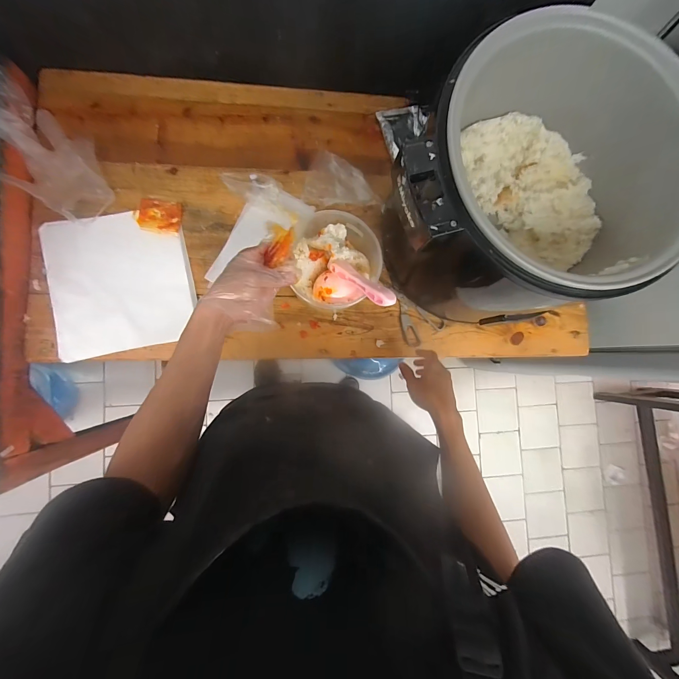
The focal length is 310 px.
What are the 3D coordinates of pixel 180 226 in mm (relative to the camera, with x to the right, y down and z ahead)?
(-328, -234, 640)

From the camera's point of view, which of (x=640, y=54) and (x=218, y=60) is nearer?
(x=640, y=54)

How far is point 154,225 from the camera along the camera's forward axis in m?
0.631

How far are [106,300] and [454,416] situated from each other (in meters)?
0.691

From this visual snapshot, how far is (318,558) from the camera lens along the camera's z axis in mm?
206

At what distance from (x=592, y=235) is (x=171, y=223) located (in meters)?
0.791

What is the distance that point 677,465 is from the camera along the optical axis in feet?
5.229

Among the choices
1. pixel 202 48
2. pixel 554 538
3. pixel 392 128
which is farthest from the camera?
pixel 554 538

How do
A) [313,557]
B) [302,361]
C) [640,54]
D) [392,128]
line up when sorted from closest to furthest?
[313,557]
[640,54]
[392,128]
[302,361]

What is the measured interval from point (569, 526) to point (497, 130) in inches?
71.55

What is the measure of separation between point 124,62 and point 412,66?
0.596 meters

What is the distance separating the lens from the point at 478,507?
1.359 feet

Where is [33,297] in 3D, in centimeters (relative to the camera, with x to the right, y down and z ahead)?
(-60.5, -8.2, 61.4)

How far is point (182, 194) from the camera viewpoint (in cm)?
65.3

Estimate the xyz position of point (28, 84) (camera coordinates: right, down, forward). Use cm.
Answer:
(-62.7, -51.4, 62.5)

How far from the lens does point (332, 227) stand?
23.33 inches

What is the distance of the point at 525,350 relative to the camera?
0.707 metres

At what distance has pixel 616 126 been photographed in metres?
0.489

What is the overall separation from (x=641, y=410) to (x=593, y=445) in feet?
0.885

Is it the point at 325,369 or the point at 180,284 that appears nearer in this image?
the point at 180,284

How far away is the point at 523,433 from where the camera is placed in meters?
1.564

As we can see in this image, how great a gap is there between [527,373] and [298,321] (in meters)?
1.366

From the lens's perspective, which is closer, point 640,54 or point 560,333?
point 640,54
